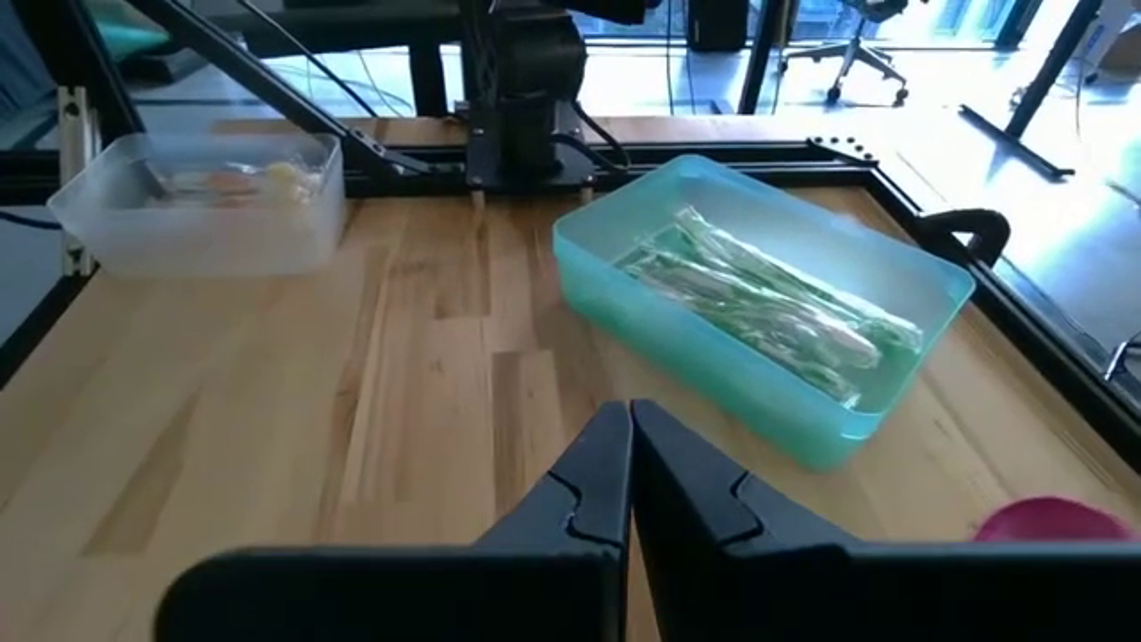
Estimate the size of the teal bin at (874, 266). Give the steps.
Actual size ≈ 26.2 cm
Opposite edges: (620, 189), (908, 384)
Size in pixels = √((908 − 620)² + (384 − 189)²) = 348 px
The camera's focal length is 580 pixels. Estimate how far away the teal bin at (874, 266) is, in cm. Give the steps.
Depth = focal length × actual size ÷ size in pixels = 580 × 26.2 ÷ 348 = 43.7 cm
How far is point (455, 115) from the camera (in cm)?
68.5
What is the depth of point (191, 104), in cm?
249.7
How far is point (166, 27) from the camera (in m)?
0.445
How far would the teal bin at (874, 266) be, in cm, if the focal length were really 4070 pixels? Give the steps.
Depth = focal length × actual size ÷ size in pixels = 4070 × 26.2 ÷ 348 = 306.4 cm
